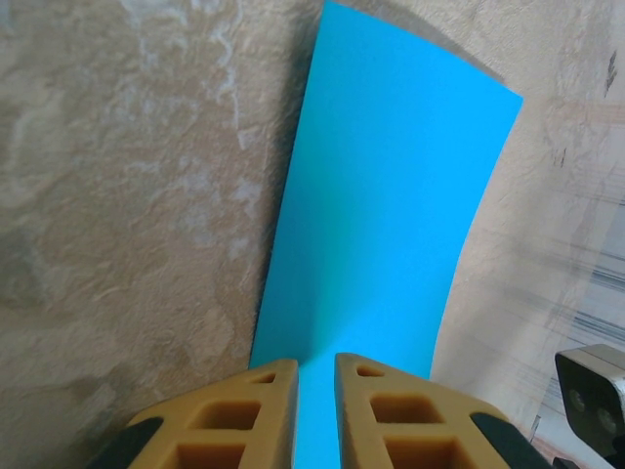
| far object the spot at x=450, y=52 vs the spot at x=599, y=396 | the spot at x=599, y=396 |
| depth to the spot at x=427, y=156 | 10 centimeters |
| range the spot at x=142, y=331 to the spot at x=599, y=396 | 19 centimeters |
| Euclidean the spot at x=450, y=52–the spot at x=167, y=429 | 11 centimeters |
